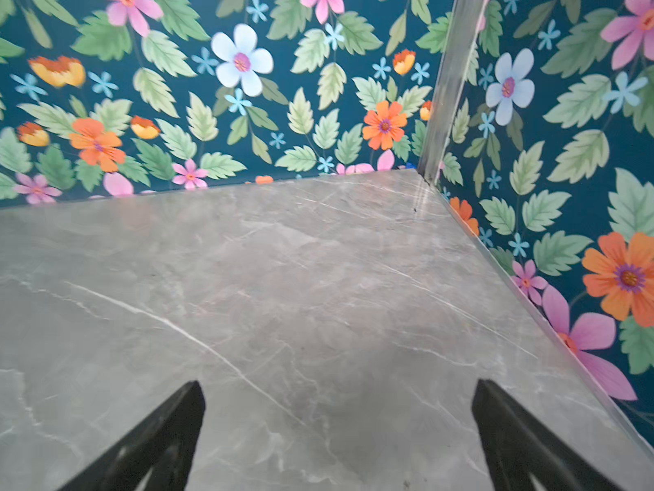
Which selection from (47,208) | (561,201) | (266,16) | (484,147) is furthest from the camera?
(47,208)

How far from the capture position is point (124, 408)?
0.838ft

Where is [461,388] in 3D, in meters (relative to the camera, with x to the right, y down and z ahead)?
(0.126, 0.125, 0.257)

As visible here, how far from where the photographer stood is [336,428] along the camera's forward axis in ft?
0.784

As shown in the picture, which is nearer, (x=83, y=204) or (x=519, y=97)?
(x=519, y=97)

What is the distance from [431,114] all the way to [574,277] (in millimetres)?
346

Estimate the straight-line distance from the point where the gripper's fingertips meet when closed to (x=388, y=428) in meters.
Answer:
0.179

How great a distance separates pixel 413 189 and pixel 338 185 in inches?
5.35

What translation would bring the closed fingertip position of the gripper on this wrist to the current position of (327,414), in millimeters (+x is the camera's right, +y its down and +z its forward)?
(-2, 91, 151)

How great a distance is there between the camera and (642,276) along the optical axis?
0.834 feet

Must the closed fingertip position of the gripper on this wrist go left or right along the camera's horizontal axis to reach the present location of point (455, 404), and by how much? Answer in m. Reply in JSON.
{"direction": "right", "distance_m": 0.112}

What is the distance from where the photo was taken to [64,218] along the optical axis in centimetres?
44.5

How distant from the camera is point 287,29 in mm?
407

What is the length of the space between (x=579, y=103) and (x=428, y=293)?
0.845ft

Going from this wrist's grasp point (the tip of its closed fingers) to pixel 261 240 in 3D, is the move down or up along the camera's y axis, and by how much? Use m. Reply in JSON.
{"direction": "up", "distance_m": 0.055}

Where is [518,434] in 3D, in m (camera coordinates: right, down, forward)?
(0.045, 0.042, 0.064)

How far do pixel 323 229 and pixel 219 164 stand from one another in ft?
0.805

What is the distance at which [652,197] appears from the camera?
238 millimetres

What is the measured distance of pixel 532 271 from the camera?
1.234 feet

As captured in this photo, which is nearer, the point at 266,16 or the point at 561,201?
the point at 561,201

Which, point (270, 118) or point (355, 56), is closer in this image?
point (355, 56)

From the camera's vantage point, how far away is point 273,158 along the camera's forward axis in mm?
525

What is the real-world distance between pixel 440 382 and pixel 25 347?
415mm

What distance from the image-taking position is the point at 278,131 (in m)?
0.495

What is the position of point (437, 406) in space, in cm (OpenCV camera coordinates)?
(10.0, 13.4, 24.7)

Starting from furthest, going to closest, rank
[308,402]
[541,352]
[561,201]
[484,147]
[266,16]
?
[484,147]
[266,16]
[561,201]
[541,352]
[308,402]

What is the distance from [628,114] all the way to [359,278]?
0.309 m
